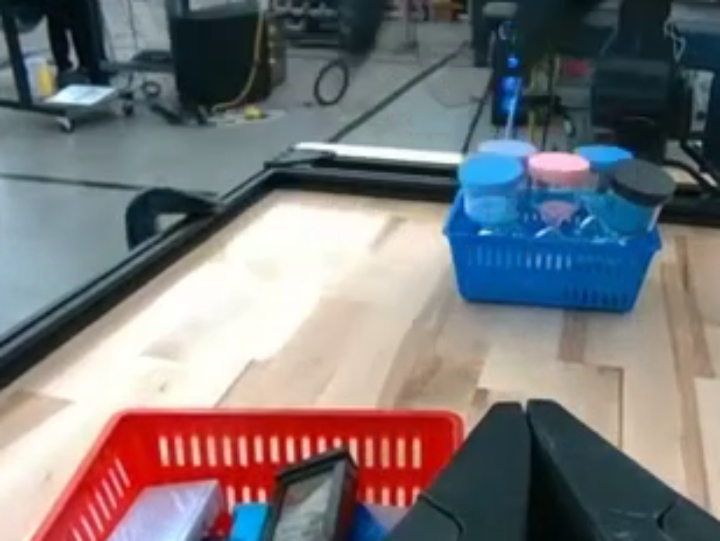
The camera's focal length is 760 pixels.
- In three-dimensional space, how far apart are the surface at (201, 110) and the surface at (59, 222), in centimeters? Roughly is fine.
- ~155 cm
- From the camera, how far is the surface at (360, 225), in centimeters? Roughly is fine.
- I'd estimate 70 cm.
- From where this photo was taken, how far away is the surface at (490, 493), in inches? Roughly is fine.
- Somewhere near 3 in.
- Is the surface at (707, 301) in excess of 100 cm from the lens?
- no
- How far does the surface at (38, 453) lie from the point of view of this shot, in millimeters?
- I'd estimate 413 mm.
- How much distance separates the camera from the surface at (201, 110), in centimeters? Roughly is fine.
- Depth: 442 cm.
